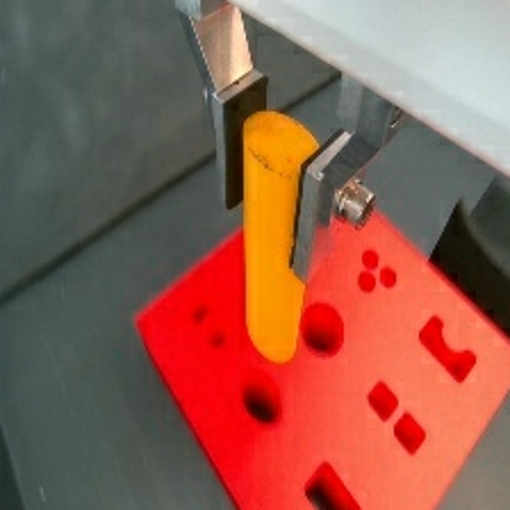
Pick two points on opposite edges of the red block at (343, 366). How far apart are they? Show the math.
True size: about 22.7 cm
Edge pixels: (225, 485), (436, 274)
Size in the image = sqrt((436 - 225)^2 + (485 - 274)^2) = 298 px
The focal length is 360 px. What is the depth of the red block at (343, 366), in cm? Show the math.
Depth = focal length * true size / size in the image = 360 * 22.7 / 298 = 27.4 cm
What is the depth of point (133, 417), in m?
0.32
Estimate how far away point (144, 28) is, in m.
0.40
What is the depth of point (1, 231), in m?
0.36
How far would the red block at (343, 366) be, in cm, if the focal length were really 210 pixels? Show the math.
Depth = focal length * true size / size in the image = 210 * 22.7 / 298 = 16.0 cm
